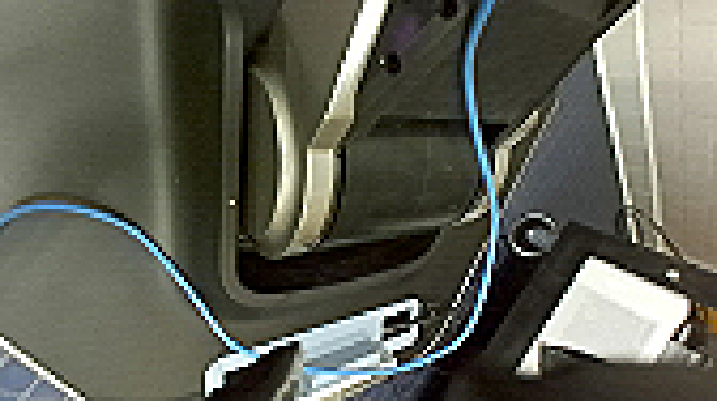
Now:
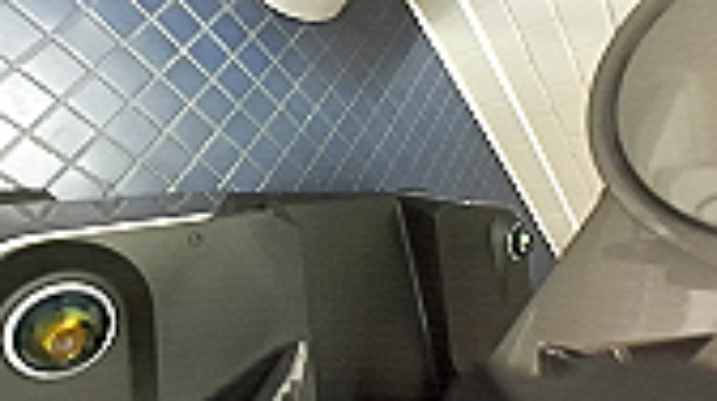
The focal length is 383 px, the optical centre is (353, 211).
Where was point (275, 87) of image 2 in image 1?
out of view
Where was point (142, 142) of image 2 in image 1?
out of view
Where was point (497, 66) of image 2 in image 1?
out of view
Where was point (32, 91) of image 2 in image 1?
out of view
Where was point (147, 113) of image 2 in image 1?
out of view
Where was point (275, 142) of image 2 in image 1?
out of view
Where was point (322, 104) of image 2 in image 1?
out of view
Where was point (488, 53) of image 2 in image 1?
out of view
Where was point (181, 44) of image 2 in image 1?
out of view
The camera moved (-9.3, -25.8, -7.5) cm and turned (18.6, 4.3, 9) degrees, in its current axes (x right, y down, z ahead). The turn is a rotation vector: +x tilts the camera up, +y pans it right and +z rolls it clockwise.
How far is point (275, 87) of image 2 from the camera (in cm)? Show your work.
Match in image 1: out of view, so can't triangulate
Depth: about 65.8 cm
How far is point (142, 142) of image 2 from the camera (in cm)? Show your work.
Match in image 1: out of view, so can't triangulate
Depth: about 52.2 cm
